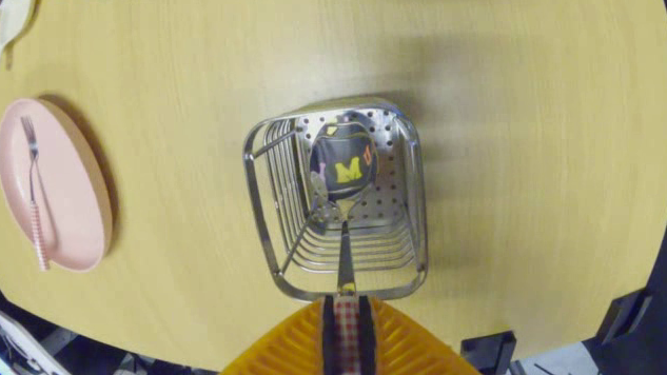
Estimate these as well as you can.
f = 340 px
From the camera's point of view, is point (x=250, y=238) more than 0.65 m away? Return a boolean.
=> false
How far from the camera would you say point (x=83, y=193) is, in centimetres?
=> 28.0 cm.
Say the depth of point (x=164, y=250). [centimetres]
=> I'd say 29.6 cm.
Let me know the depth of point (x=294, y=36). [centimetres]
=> 21.7 cm, roughly.
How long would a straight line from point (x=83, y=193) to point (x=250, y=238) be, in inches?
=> 7.5 in or so.
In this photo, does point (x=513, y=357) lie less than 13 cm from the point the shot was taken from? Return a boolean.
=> false
